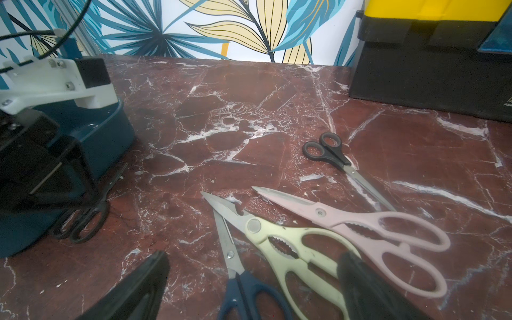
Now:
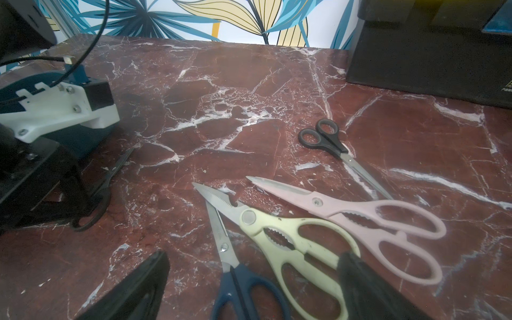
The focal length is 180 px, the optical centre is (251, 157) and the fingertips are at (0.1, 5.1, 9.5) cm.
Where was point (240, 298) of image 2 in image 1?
[245, 304]
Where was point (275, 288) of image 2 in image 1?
[279, 295]
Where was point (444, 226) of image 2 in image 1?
[448, 238]
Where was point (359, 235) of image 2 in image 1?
[362, 246]
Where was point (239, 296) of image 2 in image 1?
[244, 303]
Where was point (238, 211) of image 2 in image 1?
[243, 220]
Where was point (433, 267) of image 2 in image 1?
[438, 280]
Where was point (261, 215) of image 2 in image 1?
[266, 224]
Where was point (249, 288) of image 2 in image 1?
[254, 295]
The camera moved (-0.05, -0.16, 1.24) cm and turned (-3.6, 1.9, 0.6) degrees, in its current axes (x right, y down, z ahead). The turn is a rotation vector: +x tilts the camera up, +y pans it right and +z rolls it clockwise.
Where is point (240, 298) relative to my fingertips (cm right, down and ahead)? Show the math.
In image 1: (245, 304)
Lens distortion: small
With the camera's turn undone = (245, 304) rotated by (3.6, -1.9, -0.6) degrees = (241, 286)
Shift in y = 286 - 298 = -12 px
Pixels from centre = 286 - 157 = 129 px
Depth = (focal length * move down - pixels from centre * move ahead) / shift = (180 * (-0.16) - 129 * 1.24) / (-12) = (-28.8 - 159.96) / (-12) = -188.76 / (-12) = 15.7 cm
Right of the camera ~ -0.9 cm
Down from the camera ~ 11.5 cm
Offset = (right, down, depth) - fingertips = (-0.9, 11.5, 15.7) - (0.1, 5.1, 9.5) = (-1.0, 6.4, 6.2) cm
If I closed now, would that point be between the fingertips? no
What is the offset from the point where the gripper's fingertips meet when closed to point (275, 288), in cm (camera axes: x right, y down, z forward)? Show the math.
In image 1: (279, 295)
Lens distortion: small, but non-square pixels can throw off triangulation
Depth ~ 16.2 cm
Right of the camera ~ 2.2 cm
Down from the camera ~ 11.0 cm
Offset = (right, down, depth) - fingertips = (2.2, 11.0, 16.2) - (0.1, 5.1, 9.5) = (2.1, 5.9, 6.7) cm
If I closed now, would that point be between the fingertips? no
